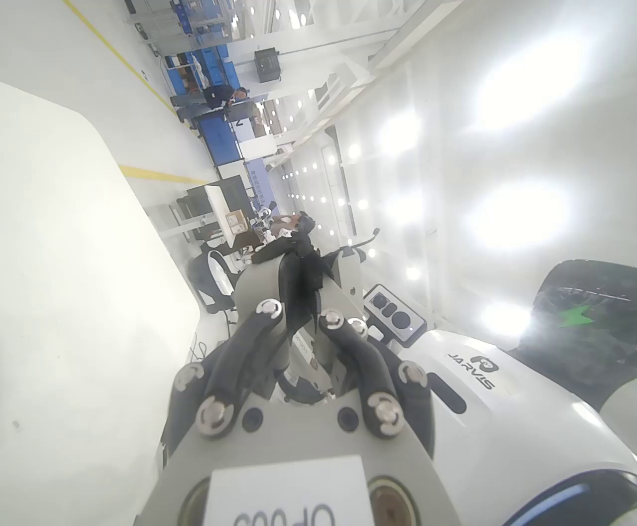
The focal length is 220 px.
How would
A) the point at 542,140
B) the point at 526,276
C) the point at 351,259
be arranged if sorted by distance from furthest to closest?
the point at 526,276, the point at 542,140, the point at 351,259

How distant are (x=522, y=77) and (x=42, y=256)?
484.7cm

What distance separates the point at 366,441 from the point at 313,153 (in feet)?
24.934

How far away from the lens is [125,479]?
30.8 cm

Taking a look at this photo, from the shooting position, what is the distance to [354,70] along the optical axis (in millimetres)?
5031

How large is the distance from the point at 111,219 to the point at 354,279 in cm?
57.3

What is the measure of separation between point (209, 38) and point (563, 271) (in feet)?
20.412

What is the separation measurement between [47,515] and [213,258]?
8.344 ft

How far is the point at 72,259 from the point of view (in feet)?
1.173

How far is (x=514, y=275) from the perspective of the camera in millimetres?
3683

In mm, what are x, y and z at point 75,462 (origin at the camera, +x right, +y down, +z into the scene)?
(-270, 236, 260)

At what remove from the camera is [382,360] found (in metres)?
0.078

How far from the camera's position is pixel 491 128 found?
3.386 meters

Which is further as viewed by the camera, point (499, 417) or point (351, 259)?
point (499, 417)

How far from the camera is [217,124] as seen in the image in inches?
224.84

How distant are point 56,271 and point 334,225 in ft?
23.621

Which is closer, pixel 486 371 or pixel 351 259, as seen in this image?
pixel 351 259

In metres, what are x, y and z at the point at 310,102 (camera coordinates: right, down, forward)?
(0.114, -4.532, 6.337)

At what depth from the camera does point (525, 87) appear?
295.9 cm

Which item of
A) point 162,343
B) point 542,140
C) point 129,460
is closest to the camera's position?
point 129,460

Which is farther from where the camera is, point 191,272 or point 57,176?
point 191,272

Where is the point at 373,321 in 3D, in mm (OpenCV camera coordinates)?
(76, 68, 250)

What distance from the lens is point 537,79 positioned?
2836mm
